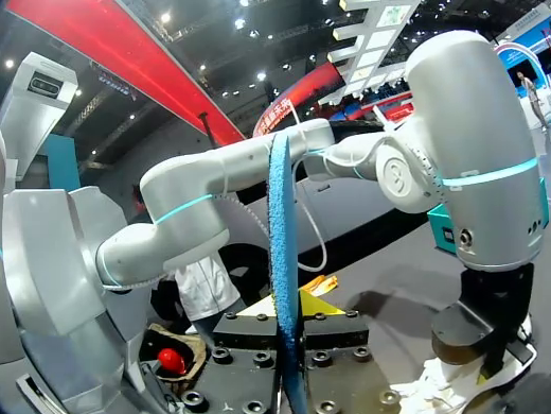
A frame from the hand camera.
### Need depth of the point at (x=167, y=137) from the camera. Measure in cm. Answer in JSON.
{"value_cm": 641.0}

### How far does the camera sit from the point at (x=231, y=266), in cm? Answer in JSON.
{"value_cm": 270.2}

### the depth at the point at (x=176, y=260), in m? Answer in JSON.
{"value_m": 0.359}

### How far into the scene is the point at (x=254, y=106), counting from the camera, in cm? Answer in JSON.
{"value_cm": 703.3}

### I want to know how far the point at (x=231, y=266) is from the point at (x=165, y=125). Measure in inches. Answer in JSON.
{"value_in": 232.4}

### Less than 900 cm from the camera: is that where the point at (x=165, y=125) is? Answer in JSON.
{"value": true}

